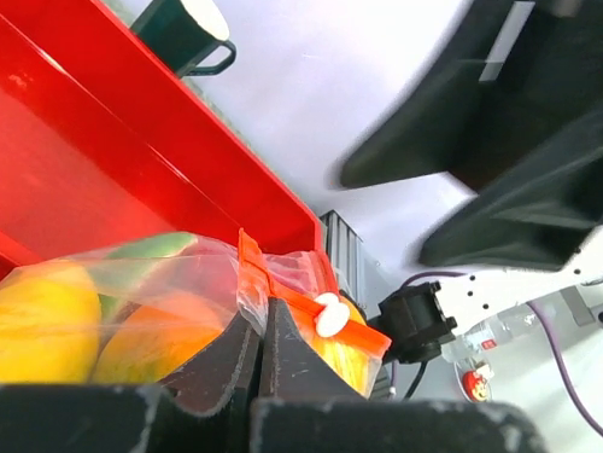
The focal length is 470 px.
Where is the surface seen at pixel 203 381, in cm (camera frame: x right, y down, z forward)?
(-1.7, 2.7, 8.0)

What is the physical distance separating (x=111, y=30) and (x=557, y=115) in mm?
394

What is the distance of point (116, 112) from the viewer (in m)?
0.49

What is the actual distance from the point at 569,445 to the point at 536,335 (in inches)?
18.92

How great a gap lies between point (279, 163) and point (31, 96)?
443 millimetres

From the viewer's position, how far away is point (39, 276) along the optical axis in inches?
7.77

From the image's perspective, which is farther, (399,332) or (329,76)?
(329,76)

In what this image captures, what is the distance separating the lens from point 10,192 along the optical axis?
0.35 metres

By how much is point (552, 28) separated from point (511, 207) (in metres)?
0.09

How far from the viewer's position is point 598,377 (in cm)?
105.4

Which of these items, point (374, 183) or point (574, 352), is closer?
point (374, 183)

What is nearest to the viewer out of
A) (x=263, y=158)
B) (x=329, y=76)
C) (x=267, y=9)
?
(x=267, y=9)

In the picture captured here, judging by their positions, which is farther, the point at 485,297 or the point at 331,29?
the point at 331,29

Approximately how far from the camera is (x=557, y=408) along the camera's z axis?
3.823 feet

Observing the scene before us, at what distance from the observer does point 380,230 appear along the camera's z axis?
888 mm

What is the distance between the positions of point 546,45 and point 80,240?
0.34m

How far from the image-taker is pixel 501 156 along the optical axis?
22.7 centimetres

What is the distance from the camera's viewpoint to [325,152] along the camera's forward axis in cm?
79.5

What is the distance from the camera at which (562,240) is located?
0.670 ft

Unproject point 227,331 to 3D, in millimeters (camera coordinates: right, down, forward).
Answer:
(-17, 25, 109)

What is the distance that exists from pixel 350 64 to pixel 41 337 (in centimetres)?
62.7

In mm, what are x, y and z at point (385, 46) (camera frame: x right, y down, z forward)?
(120, -257, 691)

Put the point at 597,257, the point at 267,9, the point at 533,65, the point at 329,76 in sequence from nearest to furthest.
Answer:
the point at 533,65
the point at 597,257
the point at 267,9
the point at 329,76
